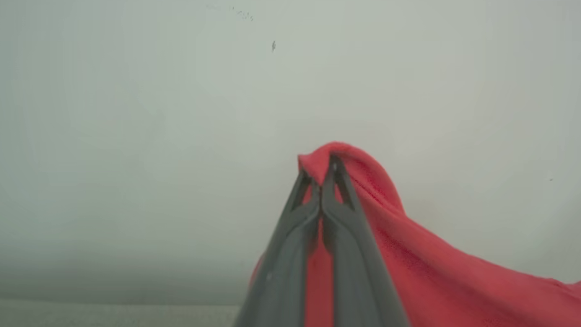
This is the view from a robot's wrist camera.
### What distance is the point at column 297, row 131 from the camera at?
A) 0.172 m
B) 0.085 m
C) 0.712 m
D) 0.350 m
D

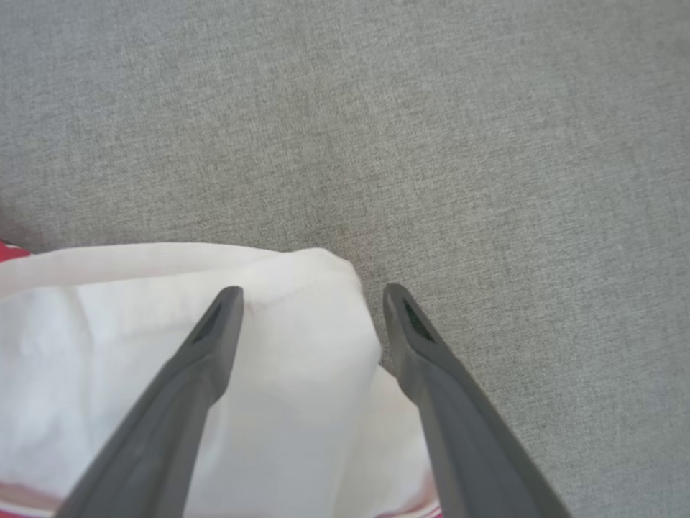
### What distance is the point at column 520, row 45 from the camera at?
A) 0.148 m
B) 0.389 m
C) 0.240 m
A

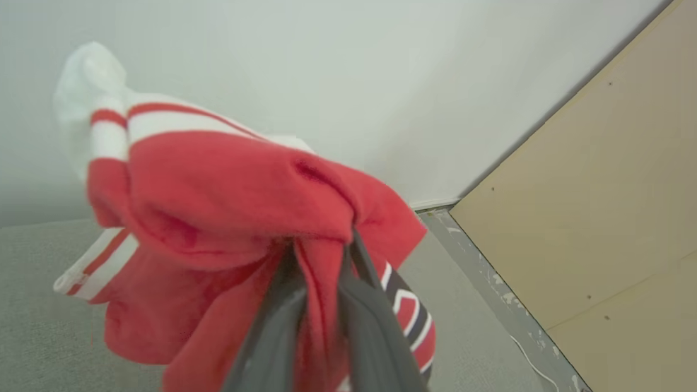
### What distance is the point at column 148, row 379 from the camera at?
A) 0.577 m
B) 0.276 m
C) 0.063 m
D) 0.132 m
B

